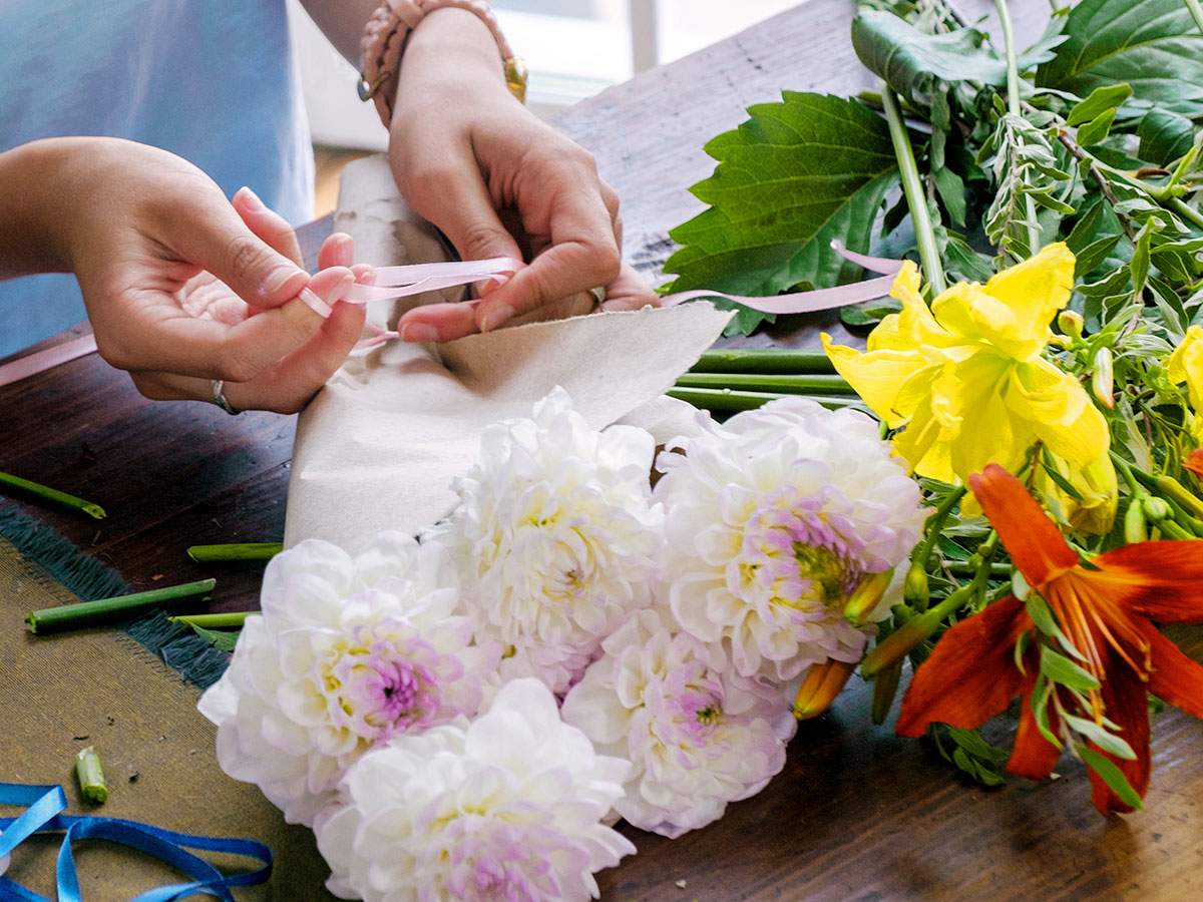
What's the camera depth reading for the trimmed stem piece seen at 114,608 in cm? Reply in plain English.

Maybe 63 cm.

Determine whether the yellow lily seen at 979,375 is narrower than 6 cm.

Nope.

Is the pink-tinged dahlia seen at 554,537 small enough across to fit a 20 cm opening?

Yep.

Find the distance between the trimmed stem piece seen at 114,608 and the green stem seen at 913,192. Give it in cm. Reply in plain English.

Somewhere around 40 cm.

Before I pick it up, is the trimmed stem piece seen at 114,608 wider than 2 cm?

Nope.

